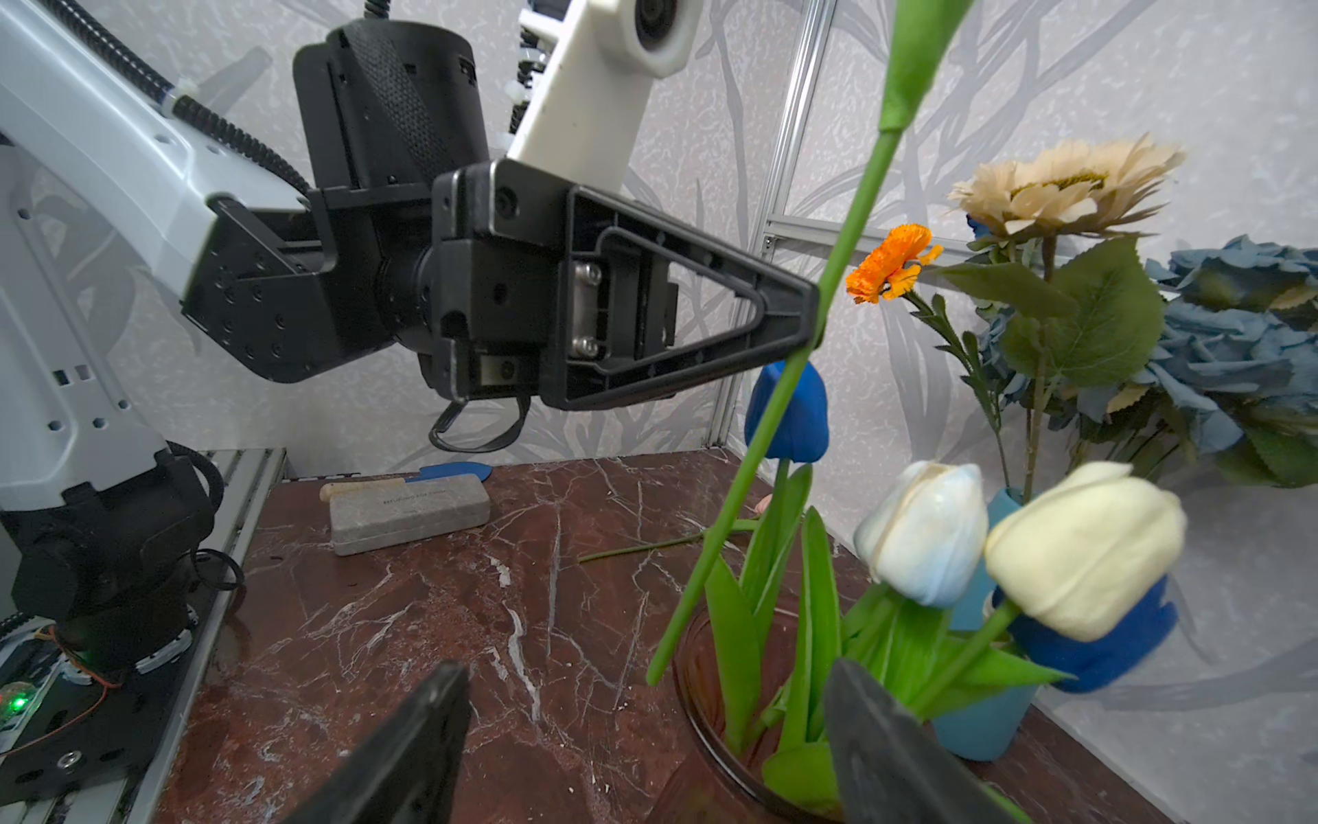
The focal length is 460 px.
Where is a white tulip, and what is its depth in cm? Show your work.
Position in the image: (922, 536)
Opposite edges: (895, 588), (961, 465)
Size in pixels = sqrt((961 - 895)^2 + (588 - 465)^2) = 140 px
True size ≈ 4.0 cm
Distance = focal length * true size / size in pixels = 460 * 4.0 / 140 = 13.1 cm
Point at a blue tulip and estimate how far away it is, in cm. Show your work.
Position in the image: (1100, 659)
Opposite edges: (1032, 660), (1177, 620)
Size in pixels = sqrt((1177 - 1032)^2 + (660 - 620)^2) = 150 px
True size ≈ 4.3 cm
Distance = focal length * true size / size in pixels = 460 * 4.3 / 150 = 13.2 cm
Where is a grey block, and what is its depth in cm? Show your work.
Position in the image: (377, 516)
Opposite edges: (403, 485), (414, 539)
Size in pixels = sqrt((414 - 403)^2 + (539 - 485)^2) = 55 px
True size ≈ 6.4 cm
Distance = focal length * true size / size in pixels = 460 * 6.4 / 55 = 53.5 cm
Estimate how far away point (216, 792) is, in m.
0.295
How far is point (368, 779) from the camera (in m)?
0.064
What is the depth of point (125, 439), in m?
0.295
